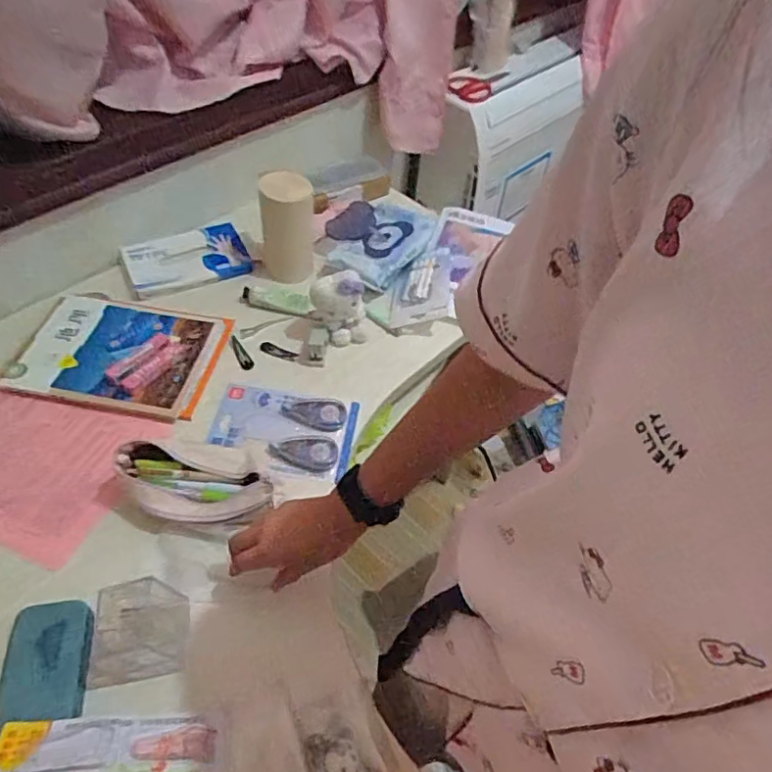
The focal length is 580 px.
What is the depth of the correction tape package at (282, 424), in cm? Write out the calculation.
Edge pixels: (215, 413), (352, 443)
Real span ≈ 18.9 cm
Span in pixels = √((352 - 215)² + (443 - 413)²) = 140 px
Distance = focal length × real span / span in pixels = 580 × 18.9 / 140 = 78.3 cm
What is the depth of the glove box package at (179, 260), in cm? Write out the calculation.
Edge pixels: (126, 275), (245, 246)
Real span ≈ 20.4 cm
Span in pixels = √((245 - 126)² + (275 - 246)²) = 122 px
Distance = focal length × real span / span in pixels = 580 × 20.4 / 122 = 97.0 cm
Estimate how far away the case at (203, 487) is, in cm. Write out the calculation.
Edge pixels: (115, 470), (273, 494)
Real span ≈ 18.9 cm
Span in pixels = √((273 - 115)² + (494 - 470)²) = 160 px
Distance = focal length × real span / span in pixels = 580 × 18.9 / 160 = 68.5 cm
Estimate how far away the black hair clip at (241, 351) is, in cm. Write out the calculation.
Edge pixels: (230, 336), (252, 369)
Real span ≈ 5.8 cm
Span in pixels = √((252 - 230)² + (369 - 336)²) = 40 px
Distance = focal length × real span / span in pixels = 580 × 5.8 / 40 = 84.1 cm
